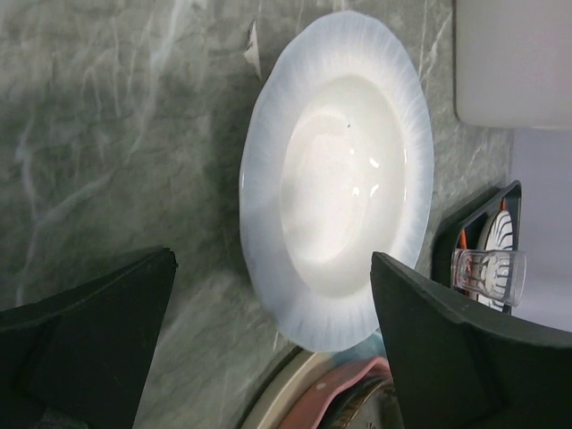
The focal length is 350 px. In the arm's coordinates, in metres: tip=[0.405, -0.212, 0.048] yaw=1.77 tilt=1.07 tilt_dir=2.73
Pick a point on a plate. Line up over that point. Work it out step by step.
Plate: at (336, 179)
Where the gripper would land: (269, 258)
Error right in the image ≈ 0.080 m
Error up in the image ≈ 0.037 m
Image right, in the arm's axes = (cos(yaw), sin(yaw)) = (cos(1.77), sin(1.77)) = (-0.198, 0.980)
Image up, in the arm's axes = (-sin(yaw), cos(yaw)) = (-0.980, -0.198)
Move = error right × image right + error up × image up = 0.080 × (-0.198, 0.980) + 0.037 × (-0.980, -0.198) = (-0.052, 0.071) m
New position = tip + move = (0.405, -0.212) + (-0.052, 0.071) = (0.353, -0.141) m
Distance to move = √((-0.052)² + 0.071²) = 0.088 m
Lined up to begin with (within 0.02 m)? 0.088 ≥ 0.02, so no
